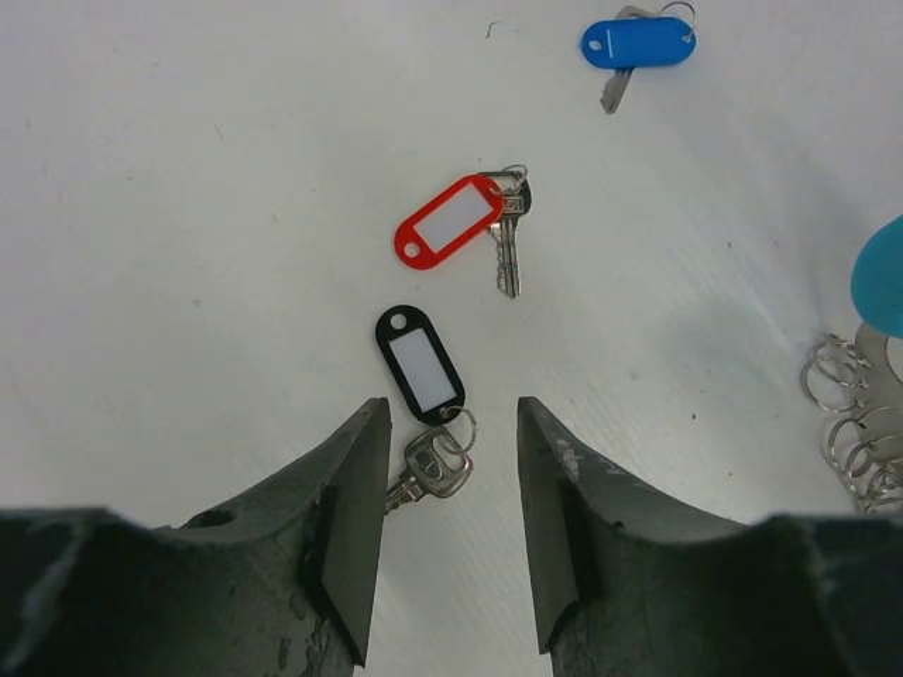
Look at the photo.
### If the red-tagged key seen at (469, 205) and the blue-tagged key seen at (663, 41) were swept leftward together in the camera's view, which of the blue-tagged key seen at (663, 41) or the red-tagged key seen at (469, 205) would be at the back, liable to be bumped from behind?
(A) the red-tagged key
(B) the blue-tagged key
(B) the blue-tagged key

### To push the red-tagged key seen at (469, 205) away from the blue-tagged key seen at (663, 41), which side of the red-tagged key seen at (469, 205) does my hand go on, right or left, from the camera's view?
(A) left
(B) right
(B) right

